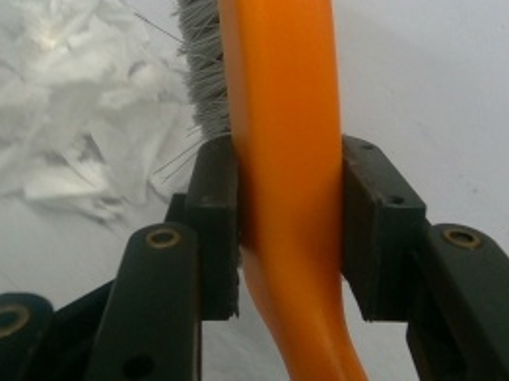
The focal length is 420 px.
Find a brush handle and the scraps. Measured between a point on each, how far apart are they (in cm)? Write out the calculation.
Brush handle: pixel (278, 109), depth ≈ 8.5 cm
Scraps: pixel (57, 100), depth ≈ 22.4 cm
Offset across the image ≈ 10.9 cm
Depth offset = 22.4 - 8.5 = 13.9 cm
Total distance = √(offset across the image² + depth offset²) = √(10.9² + 13.9²) = 17.7 cm
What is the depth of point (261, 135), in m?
0.086
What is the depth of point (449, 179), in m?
0.200
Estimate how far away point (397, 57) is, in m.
0.230
